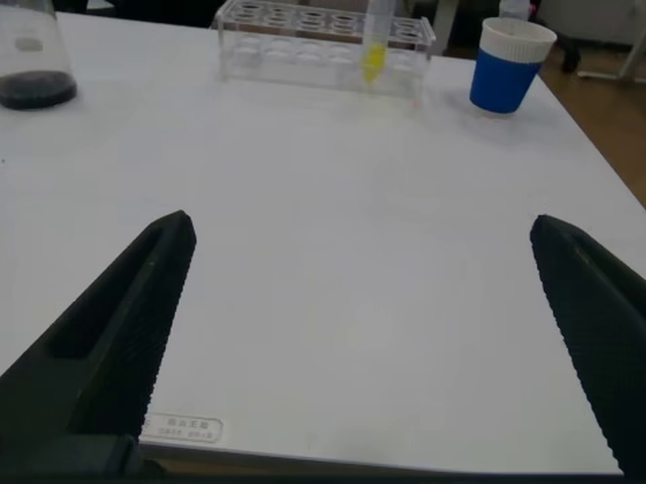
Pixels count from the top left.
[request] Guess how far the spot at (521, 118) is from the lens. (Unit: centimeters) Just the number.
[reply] 51.2
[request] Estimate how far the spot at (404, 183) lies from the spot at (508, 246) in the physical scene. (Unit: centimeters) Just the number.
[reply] 10.6
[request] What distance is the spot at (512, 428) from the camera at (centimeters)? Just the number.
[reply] 23.5
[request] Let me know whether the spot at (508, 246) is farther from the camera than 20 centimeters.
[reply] Yes
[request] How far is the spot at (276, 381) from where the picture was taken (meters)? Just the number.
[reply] 0.244
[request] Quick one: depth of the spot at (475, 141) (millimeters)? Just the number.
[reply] 463
